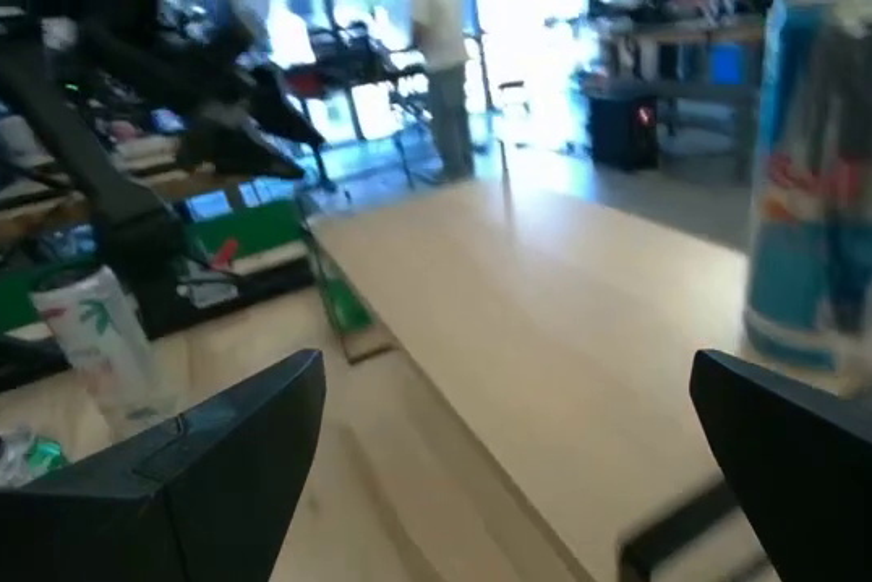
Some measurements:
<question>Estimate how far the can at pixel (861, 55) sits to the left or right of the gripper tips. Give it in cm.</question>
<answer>10.7 cm right</answer>
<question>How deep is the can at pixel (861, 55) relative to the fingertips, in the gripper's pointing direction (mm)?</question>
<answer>around 78 mm</answer>
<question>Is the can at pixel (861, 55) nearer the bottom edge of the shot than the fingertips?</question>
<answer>no</answer>
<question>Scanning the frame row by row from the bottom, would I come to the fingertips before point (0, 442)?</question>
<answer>no</answer>
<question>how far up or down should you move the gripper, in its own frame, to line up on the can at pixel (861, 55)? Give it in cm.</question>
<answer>6.6 cm up</answer>
